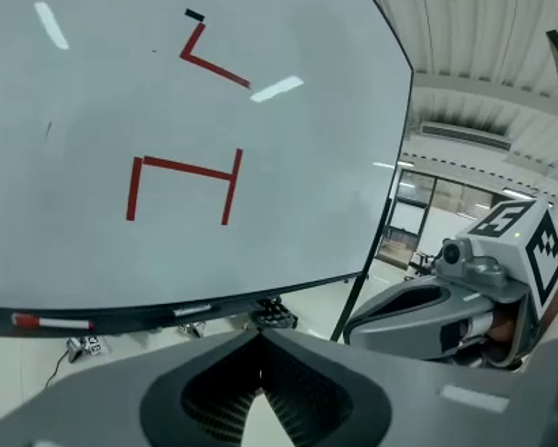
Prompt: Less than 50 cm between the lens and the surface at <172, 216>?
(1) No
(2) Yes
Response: (2) Yes

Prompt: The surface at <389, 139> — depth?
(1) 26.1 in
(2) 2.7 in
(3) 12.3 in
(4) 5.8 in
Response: (1) 26.1 in

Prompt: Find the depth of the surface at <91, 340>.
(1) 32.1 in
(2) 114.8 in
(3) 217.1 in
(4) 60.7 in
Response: (1) 32.1 in

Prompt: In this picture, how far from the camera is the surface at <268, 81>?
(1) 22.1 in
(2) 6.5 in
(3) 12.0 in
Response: (3) 12.0 in

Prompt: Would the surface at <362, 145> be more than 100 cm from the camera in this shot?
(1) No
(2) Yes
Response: (1) No

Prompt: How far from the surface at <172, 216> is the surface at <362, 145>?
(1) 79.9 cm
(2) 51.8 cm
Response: (2) 51.8 cm

